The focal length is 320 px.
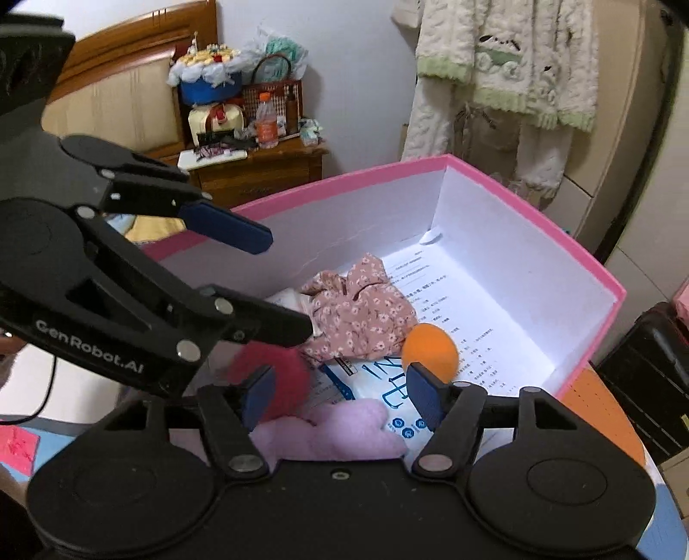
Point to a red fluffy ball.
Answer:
[281,375]

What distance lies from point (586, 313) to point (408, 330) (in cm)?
15.0

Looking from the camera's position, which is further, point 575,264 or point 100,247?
point 575,264

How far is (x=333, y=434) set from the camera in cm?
18.5

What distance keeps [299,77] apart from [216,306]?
1.162m

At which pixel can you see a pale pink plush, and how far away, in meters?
(340, 431), 0.185 meters

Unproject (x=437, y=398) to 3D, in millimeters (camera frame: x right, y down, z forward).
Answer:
(34, 34, 105)

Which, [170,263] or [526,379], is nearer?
[170,263]

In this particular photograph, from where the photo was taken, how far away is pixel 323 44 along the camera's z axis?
932 millimetres

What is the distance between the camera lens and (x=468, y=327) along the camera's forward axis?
10.94 inches

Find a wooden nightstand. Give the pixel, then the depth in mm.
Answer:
[259, 168], 891 mm

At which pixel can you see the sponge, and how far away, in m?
(431, 351), 0.209 m

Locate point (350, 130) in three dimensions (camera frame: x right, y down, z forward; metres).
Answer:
(0.046, -0.723, 1.239)

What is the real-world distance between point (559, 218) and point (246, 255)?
3.697 feet

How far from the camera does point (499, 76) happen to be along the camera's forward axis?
55.2 centimetres

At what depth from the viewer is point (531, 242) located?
0.233 m

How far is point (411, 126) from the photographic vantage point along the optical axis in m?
0.744

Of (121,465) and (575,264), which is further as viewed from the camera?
(575,264)

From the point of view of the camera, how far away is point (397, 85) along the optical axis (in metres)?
1.119

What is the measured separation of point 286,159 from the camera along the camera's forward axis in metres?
0.894

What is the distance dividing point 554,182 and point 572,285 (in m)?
0.923
